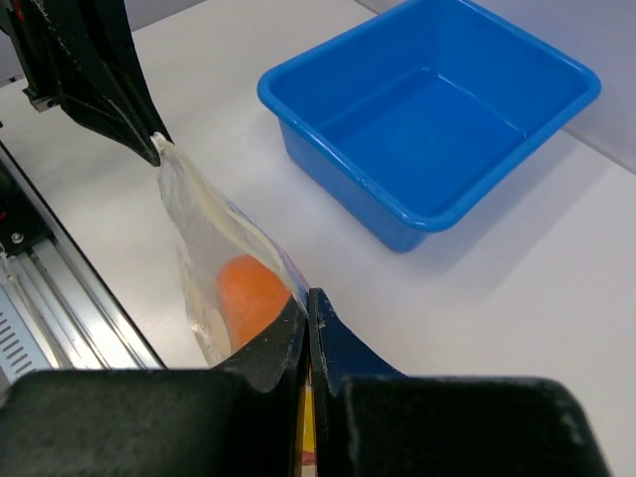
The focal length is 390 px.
- Kindly provide the distance between the spot at (381, 29) and the spot at (89, 262). (in millimeters) No need to be exact.
- About 528 mm.
- Please tell me the depth of the spot at (38, 219) as seen from the camera. (in millimeters) No need to be exact.
- About 511 mm.
- Quick one: the spot at (381, 29) or the spot at (136, 18), which is farther out from the camera?
- The spot at (136, 18).
